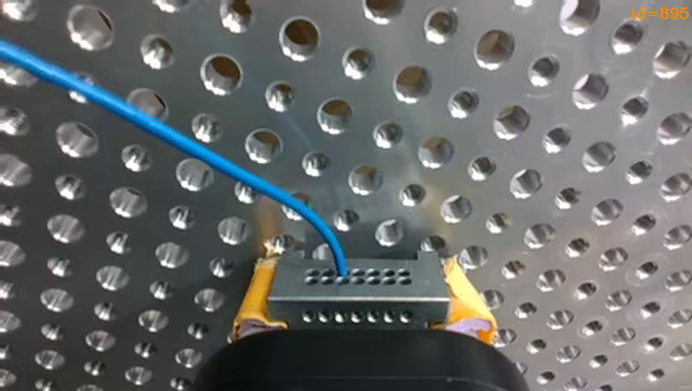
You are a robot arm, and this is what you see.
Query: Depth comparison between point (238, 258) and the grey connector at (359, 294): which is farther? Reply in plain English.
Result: Seen from the camera, of point (238, 258) and the grey connector at (359, 294) the further one is point (238, 258).
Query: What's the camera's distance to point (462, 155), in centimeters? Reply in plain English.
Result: Looking through the camera, point (462, 155) is about 13.1 centimeters away.
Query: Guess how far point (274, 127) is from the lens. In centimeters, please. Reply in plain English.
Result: Point (274, 127) has a depth from the camera of 12.3 centimeters.
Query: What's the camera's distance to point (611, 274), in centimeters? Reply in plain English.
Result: Judging by eye, point (611, 274) is 16.0 centimeters from the camera.
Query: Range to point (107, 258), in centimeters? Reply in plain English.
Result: Along the camera's viewing axis, point (107, 258) is 14.2 centimeters out.
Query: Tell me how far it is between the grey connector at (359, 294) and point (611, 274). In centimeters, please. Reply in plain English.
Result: The 3D distance between the grey connector at (359, 294) and point (611, 274) comes to 9.8 centimeters.
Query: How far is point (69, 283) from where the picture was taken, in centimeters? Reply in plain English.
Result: Measured from the camera, point (69, 283) is 14.6 centimeters away.
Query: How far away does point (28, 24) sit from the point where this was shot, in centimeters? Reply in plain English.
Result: In this image, the depth of point (28, 24) is roughly 10.5 centimeters.
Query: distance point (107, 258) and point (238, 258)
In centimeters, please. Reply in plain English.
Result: Between point (107, 258) and point (238, 258), the distance is 3.7 centimeters.
